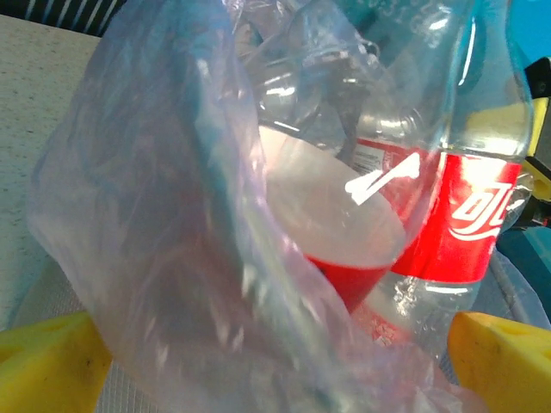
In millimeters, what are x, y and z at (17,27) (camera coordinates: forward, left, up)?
(387, 300, 207)

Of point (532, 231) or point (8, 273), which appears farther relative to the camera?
point (532, 231)

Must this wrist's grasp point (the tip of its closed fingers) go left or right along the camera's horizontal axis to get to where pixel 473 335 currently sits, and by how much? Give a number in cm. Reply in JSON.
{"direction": "right", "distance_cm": 4.7}

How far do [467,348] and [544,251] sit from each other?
1.576 ft

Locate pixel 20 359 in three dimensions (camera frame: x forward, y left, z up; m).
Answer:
(0.065, 0.050, -0.030)

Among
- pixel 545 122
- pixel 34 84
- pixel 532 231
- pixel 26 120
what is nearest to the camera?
pixel 545 122

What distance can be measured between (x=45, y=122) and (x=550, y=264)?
645 millimetres

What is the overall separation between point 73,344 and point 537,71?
32.5cm

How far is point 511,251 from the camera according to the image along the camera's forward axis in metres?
0.464

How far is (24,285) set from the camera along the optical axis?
268 millimetres

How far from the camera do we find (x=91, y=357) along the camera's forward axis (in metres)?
0.084

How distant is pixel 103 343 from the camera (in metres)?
0.089

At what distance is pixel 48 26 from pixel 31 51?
0.202 feet

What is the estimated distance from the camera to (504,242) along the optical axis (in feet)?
1.532

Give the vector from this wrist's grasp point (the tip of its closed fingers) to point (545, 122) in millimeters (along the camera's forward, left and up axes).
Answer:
(88, -146, 80)

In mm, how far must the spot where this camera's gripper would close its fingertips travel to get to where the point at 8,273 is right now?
276

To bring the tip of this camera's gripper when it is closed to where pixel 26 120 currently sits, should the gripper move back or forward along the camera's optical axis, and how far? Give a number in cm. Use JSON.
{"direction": "forward", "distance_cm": 24.6}

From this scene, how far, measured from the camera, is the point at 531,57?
15.85 inches

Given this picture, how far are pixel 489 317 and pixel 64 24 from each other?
56.0 cm

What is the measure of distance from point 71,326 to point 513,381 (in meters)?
0.098

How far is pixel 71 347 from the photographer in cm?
7.6

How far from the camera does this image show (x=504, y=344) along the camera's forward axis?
0.234ft

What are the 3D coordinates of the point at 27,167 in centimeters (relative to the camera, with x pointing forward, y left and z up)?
(31.6, 23.7, 3.7)

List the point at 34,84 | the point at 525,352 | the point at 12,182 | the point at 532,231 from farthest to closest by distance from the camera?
the point at 532,231 > the point at 34,84 > the point at 12,182 > the point at 525,352

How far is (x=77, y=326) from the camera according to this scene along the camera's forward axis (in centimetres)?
7.9

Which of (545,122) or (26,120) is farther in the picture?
(26,120)
